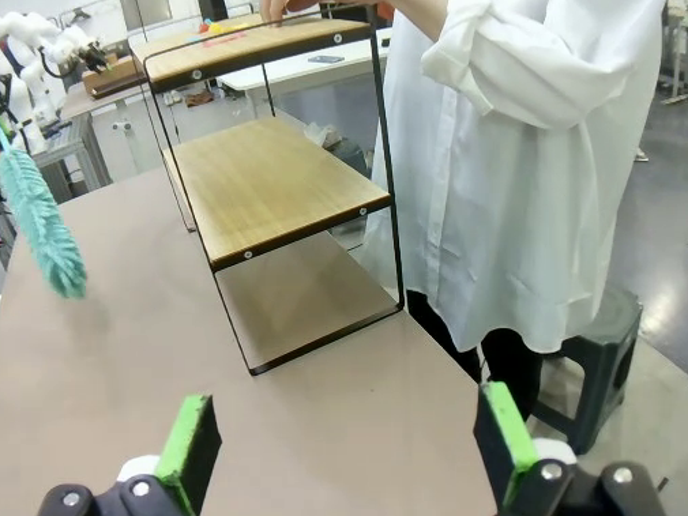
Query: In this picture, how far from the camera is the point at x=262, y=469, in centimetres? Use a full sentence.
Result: The z-distance from the camera to the point at x=262, y=469 is 44.3 centimetres.
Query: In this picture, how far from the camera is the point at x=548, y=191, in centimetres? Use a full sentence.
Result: The z-distance from the camera to the point at x=548, y=191 is 47.9 centimetres.
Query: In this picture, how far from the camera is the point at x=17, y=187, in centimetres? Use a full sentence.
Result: The z-distance from the camera to the point at x=17, y=187 is 60.1 centimetres.
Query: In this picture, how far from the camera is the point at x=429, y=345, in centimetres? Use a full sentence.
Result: The z-distance from the camera to the point at x=429, y=345 is 55.3 centimetres.
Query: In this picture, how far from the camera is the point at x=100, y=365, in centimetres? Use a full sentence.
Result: The z-distance from the camera to the point at x=100, y=365 is 59.2 centimetres.
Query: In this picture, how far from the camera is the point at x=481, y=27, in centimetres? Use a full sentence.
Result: The z-distance from the camera to the point at x=481, y=27 is 37.7 centimetres.
